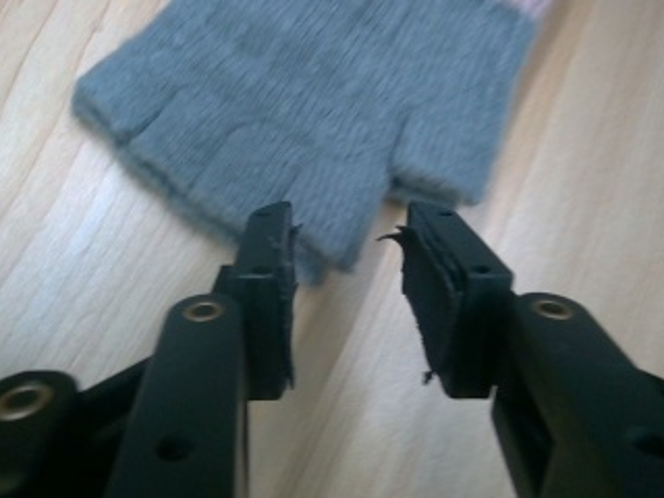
what depth is point <519, 44> at
[A] 0.15 meters
[B] 0.10 meters
A
What's the depth to point <571, 108>?
[A] 0.49 meters
[B] 0.17 meters
[C] 0.29 meters
[D] 0.84 meters
B
Give me the direct distance from point <588, 86> to point <198, 347>.
[A] 0.10 meters
[B] 0.31 meters
[C] 0.17 meters
C
